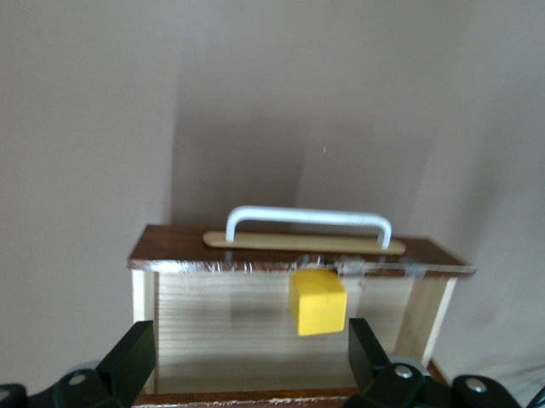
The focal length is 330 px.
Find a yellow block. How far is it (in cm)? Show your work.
Position in the image: (317, 303)
Opposite edges: (289, 302), (347, 302)
Size in pixels = 347 - 289 = 58 px
Real size ≈ 5.7 cm
Depth = focal length * real size / size in pixels = 330 * 5.7 / 58 = 32.4 cm
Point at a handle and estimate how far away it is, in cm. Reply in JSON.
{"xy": [307, 216], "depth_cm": 31.0}
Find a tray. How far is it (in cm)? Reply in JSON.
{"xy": [222, 331], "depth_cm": 37.6}
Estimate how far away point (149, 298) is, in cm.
31.7
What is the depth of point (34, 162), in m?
0.39
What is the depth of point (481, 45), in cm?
42.1
